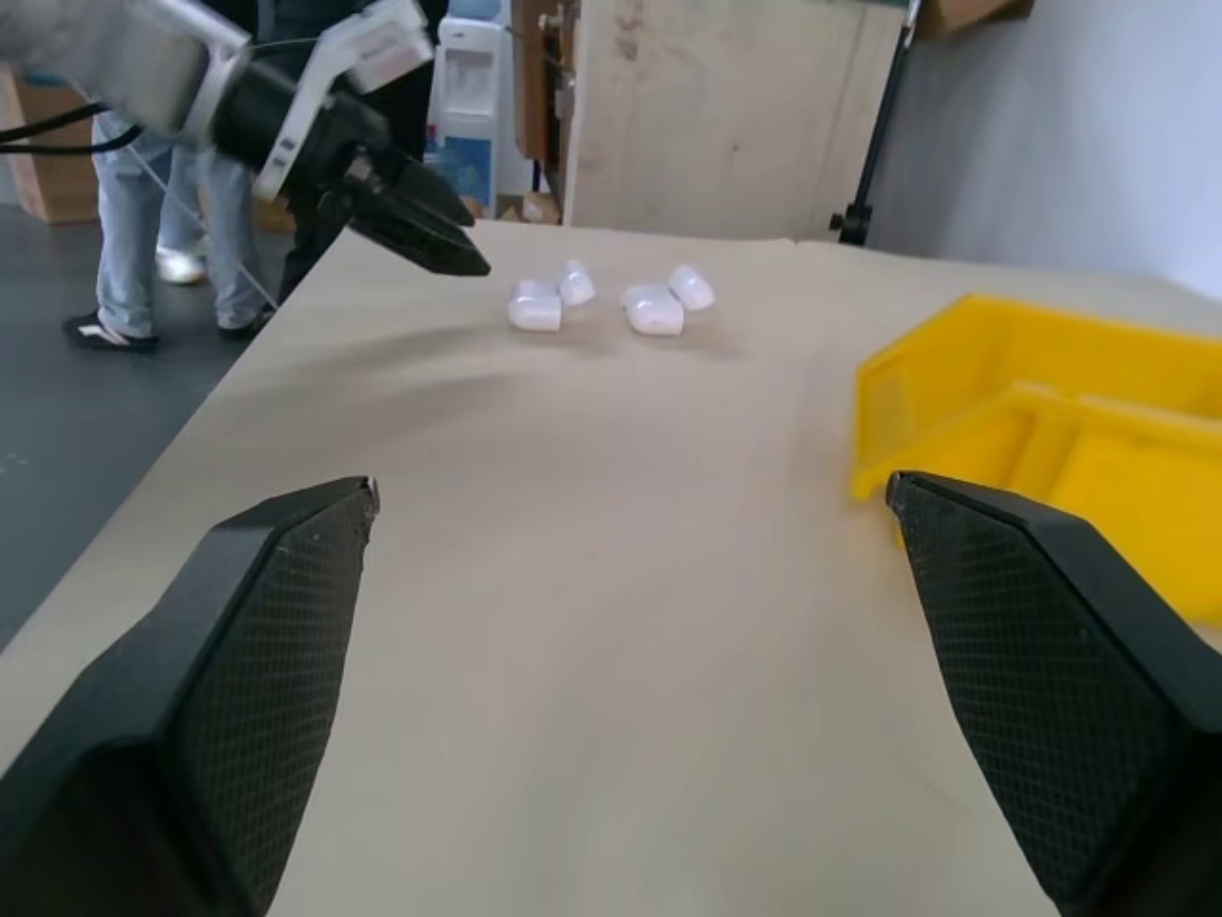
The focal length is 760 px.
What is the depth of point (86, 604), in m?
0.22
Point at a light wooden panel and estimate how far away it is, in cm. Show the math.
Position in the image: (734, 115)
Endpoints: (572, 114), (875, 121)
Apparent size = √((875 - 572)² + (121 - 114)²) = 303 px
True size ≈ 41.1 cm
Depth = focal length × true size / apparent size = 760 × 41.1 / 303 = 103.1 cm
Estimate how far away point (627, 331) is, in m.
0.48
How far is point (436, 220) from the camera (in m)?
0.39
